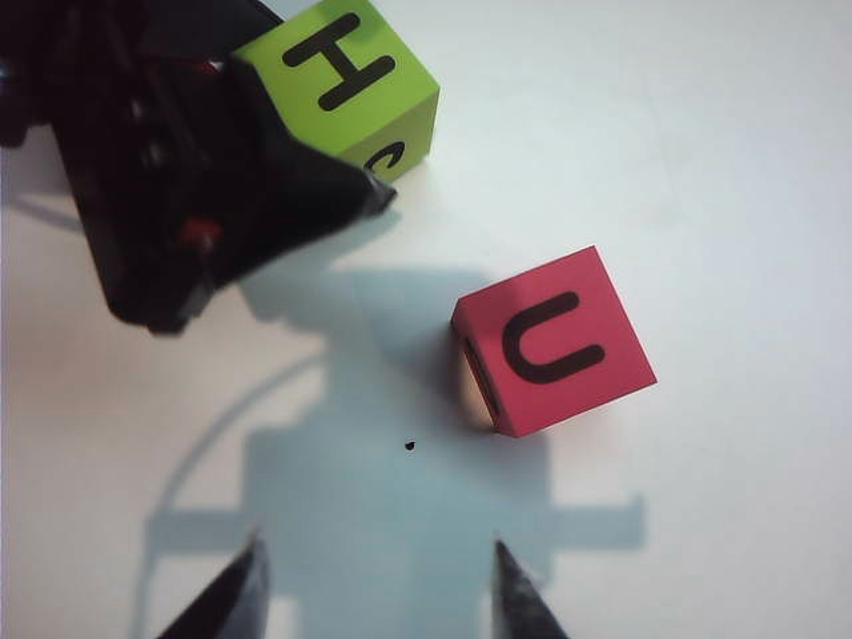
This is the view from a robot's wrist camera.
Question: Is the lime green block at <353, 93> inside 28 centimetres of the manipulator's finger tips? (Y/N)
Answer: Y

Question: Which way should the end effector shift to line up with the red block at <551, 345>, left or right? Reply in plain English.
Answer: With the gripper as reference, the red block at <551, 345> sits to the right.

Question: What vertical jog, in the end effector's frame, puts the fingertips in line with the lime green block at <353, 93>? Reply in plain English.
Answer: For the arm to point straight at the lime green block at <353, 93>, its up/down shift in the gripper's frame is 3.9 centimetres up.

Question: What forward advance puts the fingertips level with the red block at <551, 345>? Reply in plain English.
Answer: The fingertips would draw level with the red block at <551, 345> after a forward move of 10.3 centimetres.

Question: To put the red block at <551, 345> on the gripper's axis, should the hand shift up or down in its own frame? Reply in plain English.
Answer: In the gripper frame, pointing straight at the red block at <551, 345> requires the gripper to move down.

